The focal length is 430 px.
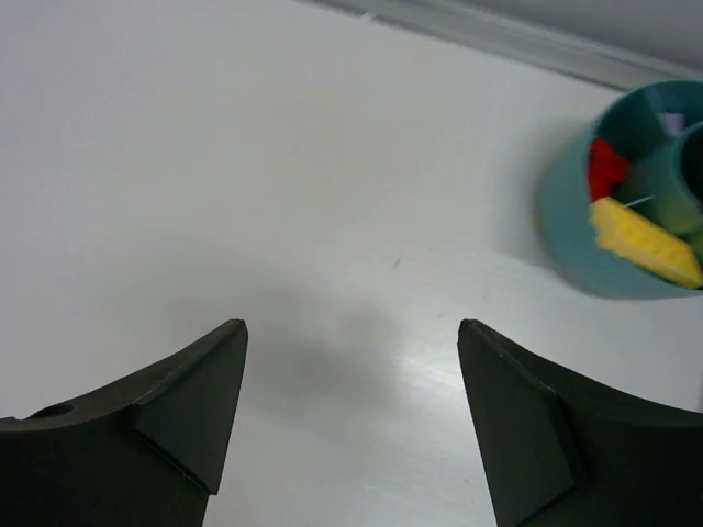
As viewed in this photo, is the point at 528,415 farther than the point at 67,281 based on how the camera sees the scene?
No

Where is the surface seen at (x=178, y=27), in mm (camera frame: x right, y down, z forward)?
(-169, -225, 400)

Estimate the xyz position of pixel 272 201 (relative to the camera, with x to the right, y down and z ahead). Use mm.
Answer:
(-75, -58, 373)

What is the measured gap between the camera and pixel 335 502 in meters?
0.335

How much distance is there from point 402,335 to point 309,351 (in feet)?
0.254

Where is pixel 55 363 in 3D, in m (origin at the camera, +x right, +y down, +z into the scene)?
(-0.249, 0.078, 0.351)

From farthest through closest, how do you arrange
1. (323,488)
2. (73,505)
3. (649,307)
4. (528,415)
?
(649,307) → (323,488) → (528,415) → (73,505)

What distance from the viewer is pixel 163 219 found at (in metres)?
0.371

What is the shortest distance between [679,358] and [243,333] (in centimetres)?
37.1

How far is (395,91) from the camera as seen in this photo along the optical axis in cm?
39.0

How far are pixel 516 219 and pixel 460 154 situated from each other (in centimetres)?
7.5

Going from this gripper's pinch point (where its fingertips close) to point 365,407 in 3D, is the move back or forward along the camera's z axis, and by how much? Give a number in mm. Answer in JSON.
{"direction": "forward", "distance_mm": 197}

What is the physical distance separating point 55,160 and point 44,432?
1.354 feet

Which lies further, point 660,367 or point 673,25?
point 673,25

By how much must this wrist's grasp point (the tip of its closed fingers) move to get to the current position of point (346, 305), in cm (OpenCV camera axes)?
(-0.8, 0.9, 21.0)

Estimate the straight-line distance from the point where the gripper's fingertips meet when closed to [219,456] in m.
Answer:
0.056

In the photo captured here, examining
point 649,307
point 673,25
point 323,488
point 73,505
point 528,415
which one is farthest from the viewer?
point 673,25

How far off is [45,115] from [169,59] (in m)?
0.122

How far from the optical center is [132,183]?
0.376 m

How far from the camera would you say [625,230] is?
0.853 ft

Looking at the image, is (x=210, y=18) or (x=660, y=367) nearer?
(x=660, y=367)

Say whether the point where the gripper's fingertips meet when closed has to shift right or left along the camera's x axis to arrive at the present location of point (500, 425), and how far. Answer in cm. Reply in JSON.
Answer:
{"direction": "right", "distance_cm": 3.8}

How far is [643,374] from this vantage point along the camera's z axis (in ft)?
1.151

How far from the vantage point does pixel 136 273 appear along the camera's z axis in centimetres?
36.3

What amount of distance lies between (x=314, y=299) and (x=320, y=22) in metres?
0.259

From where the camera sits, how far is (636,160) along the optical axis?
12.12 inches

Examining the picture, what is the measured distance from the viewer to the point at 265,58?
1.296ft
